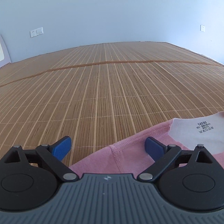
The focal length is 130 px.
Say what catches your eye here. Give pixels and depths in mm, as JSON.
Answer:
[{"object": "bamboo mat", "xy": [108, 86], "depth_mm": 315}, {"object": "pink shirt", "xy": [126, 155], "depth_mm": 139}, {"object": "white inner label", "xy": [203, 127], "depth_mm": 170}]

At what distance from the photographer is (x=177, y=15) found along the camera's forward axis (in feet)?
3.541

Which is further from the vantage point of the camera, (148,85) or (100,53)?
(100,53)

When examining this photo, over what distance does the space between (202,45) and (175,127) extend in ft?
6.193

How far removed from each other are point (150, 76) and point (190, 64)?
27.4cm

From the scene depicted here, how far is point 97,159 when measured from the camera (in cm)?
13.4

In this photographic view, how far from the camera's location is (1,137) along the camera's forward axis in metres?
0.181

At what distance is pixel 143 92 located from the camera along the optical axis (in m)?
0.282

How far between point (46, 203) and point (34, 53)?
168.9 centimetres

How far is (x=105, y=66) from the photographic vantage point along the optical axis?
46.5cm

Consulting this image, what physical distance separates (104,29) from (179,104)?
1.311m

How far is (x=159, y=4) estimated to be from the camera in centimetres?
101.3

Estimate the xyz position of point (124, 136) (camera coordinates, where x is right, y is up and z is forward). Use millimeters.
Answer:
(17, -35, 177)

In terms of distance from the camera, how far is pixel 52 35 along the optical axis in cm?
116.2

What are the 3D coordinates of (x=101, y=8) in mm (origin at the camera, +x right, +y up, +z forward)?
(-98, 1087, 1043)

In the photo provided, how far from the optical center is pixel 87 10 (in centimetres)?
104.4

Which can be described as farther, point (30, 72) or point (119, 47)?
point (119, 47)

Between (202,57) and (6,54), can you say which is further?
(6,54)
